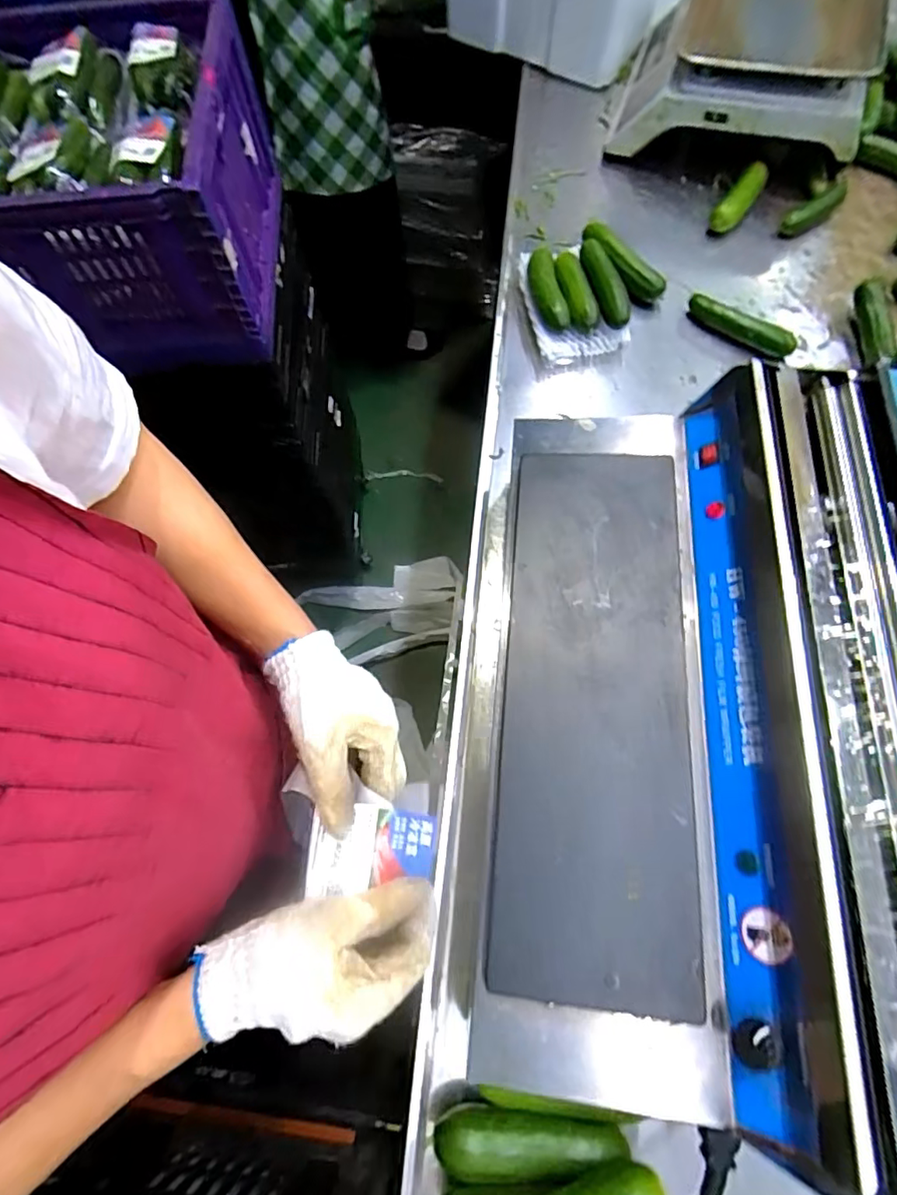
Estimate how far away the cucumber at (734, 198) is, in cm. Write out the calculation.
Opposite edges: (767, 165), (710, 235)
Actual size ≈ 11.9 cm
Size in the image = √((767 - 710)² + (235 - 165)²) = 90 px
Focal length ≈ 550 px
Depth = focal length × actual size / size in the image = 550 × 11.9 / 90 = 72.7 cm
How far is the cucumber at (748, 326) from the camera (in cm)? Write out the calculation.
Opposite edges: (687, 307), (794, 352)
Actual size ≈ 13.7 cm
Size in the image = √((794 - 687)² + (352 - 307)²) = 116 px
Depth = focal length × actual size / size in the image = 550 × 13.7 / 116 = 65.0 cm
